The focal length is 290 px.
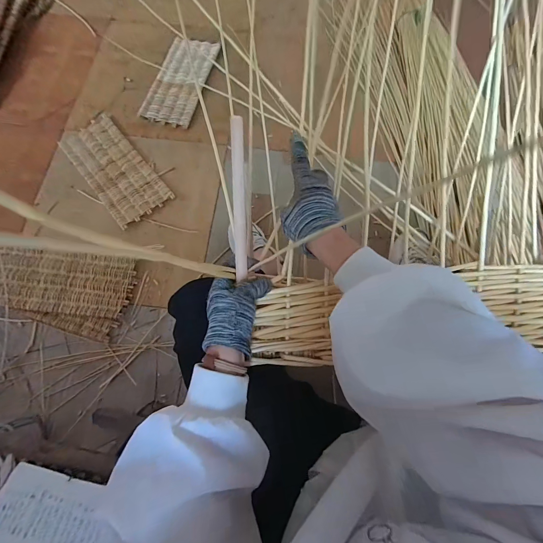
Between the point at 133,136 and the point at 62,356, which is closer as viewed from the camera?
the point at 62,356

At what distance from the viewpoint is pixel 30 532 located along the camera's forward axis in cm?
40.9

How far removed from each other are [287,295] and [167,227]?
0.687m

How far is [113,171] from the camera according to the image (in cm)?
99.7

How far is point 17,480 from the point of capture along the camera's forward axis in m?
0.440

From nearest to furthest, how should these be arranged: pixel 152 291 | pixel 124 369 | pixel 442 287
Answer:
1. pixel 442 287
2. pixel 124 369
3. pixel 152 291

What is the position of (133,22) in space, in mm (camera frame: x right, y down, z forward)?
(-638, -1148, 1341)

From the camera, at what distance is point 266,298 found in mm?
382

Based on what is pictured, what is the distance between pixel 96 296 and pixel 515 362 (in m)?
0.935

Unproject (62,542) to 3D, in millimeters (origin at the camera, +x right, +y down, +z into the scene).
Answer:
(-291, 377, 406)

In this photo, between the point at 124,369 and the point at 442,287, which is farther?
the point at 124,369

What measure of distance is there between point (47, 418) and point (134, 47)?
1.575 meters

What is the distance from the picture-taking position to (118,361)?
2.660ft

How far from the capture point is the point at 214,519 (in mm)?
258

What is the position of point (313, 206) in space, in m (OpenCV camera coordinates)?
(0.048, -0.075, 0.332)

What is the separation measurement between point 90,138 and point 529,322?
4.337 feet

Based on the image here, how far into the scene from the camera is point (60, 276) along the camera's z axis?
33.97 inches

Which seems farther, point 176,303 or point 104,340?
point 104,340

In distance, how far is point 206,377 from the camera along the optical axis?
30.5cm

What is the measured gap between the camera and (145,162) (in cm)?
101.8

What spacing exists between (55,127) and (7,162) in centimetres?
20.4

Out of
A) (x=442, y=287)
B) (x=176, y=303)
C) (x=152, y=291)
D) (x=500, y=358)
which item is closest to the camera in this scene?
(x=500, y=358)

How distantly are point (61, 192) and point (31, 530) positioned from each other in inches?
36.70
